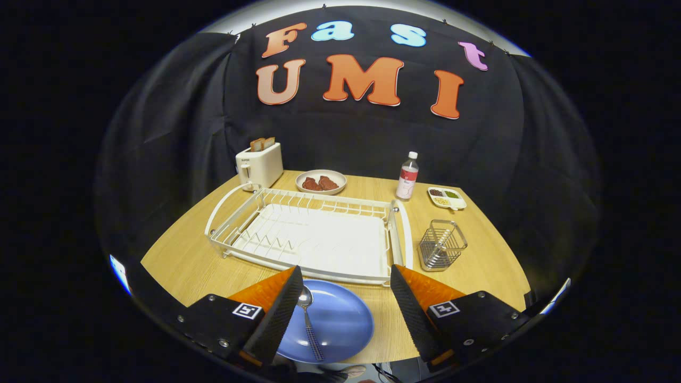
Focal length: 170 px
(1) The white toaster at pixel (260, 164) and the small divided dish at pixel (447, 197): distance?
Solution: 68.3cm
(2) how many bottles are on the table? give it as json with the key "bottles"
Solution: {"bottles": 1}
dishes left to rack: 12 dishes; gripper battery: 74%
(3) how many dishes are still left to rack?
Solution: there are 12 dishes left to rack.
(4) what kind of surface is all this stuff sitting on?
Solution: a light wooden table
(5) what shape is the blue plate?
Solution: round
